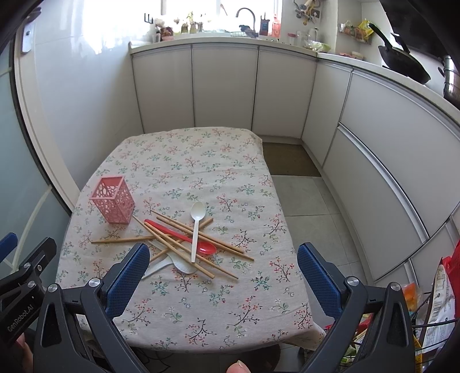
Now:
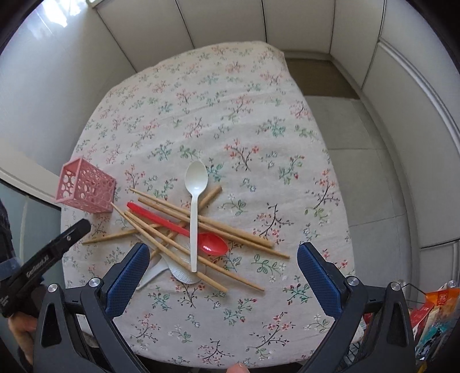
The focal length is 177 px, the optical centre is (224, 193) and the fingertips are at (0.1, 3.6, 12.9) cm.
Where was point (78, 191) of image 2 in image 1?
[117, 197]
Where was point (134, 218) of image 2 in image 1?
[152, 228]
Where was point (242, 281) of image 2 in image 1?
[225, 271]
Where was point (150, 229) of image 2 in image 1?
[164, 236]
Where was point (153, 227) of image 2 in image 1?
[167, 235]
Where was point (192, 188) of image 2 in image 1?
[195, 217]
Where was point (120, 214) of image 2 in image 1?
[141, 224]
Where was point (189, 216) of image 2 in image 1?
[193, 231]
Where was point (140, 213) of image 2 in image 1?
[156, 227]
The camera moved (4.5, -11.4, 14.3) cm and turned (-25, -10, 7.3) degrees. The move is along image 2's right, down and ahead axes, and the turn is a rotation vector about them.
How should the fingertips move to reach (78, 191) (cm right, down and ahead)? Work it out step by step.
In image 1: (117, 197)
Lens distortion: too large to triangulate
Depth by eye ≈ 20.5 cm
Right of the camera ≈ -22.8 cm
Down from the camera ≈ -0.4 cm
Offset = (right, down, depth) - fingertips = (-22.8, -0.4, 20.5) - (0.1, 3.6, 12.9) = (-22.9, -4.0, 7.6) cm
Between the fingers? no
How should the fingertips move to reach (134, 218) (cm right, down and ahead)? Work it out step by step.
In image 1: (152, 228)
Lens distortion: large, but it has little effect on this depth
Without the rotation = (152, 228) rotated by (25, 10, -7.3) degrees = (186, 156)
Shift in y = 156 - 218 = -62 px
Pixels from centre = 156 - 193 = -37 px
Depth = (focal length * move down - pixels from centre * move ahead) / shift = (177 * (-11.4) - (-37) * 14.3) / (-62) = (-2017.8 - (-529.1)) / (-62) = -1488.7 / (-62) = 24.0 cm
Right of the camera ≈ -13.6 cm
Down from the camera ≈ 3.8 cm
Offset = (right, down, depth) - fingertips = (-13.6, 3.8, 24.0) - (0.1, 3.6, 12.9) = (-13.7, 0.2, 11.1) cm
Between the fingers? no
